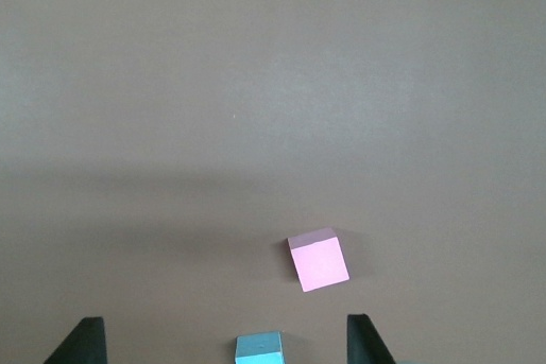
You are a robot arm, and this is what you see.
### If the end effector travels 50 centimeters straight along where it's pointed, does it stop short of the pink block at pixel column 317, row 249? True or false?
false

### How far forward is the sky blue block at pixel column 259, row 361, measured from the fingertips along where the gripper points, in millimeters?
346

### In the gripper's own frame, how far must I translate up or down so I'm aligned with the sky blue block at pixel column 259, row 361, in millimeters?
230 down

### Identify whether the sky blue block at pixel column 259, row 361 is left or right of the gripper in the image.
right

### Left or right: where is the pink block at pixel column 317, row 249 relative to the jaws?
right

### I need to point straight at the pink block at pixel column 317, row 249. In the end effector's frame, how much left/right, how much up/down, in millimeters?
94 right and 81 down

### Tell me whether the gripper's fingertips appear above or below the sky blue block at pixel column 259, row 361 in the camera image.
above

